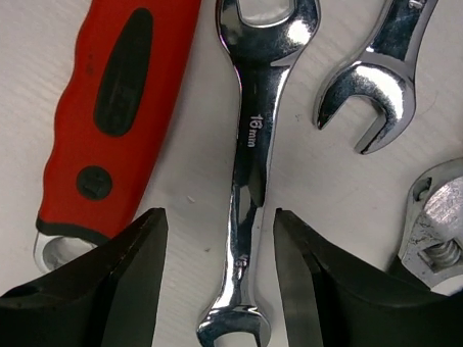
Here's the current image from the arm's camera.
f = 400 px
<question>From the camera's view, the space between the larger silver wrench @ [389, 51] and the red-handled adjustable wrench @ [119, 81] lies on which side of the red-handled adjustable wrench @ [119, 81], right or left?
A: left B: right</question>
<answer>B</answer>
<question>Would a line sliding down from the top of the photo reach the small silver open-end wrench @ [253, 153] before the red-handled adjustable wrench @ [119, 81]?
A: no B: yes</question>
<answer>A</answer>
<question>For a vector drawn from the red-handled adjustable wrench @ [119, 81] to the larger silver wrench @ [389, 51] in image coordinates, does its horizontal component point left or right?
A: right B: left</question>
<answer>A</answer>
